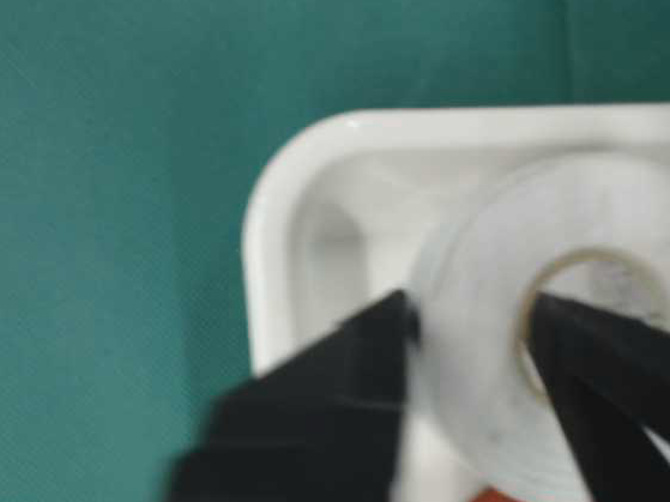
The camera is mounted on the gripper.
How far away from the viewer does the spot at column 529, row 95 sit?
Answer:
Approximately 9.5 inches.
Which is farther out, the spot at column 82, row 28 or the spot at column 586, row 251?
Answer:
The spot at column 82, row 28.
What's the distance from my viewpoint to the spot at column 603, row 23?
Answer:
Approximately 9.9 inches.
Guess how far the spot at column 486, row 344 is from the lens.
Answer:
Approximately 6.1 inches.
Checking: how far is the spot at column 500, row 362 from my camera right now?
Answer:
Approximately 6.2 inches.
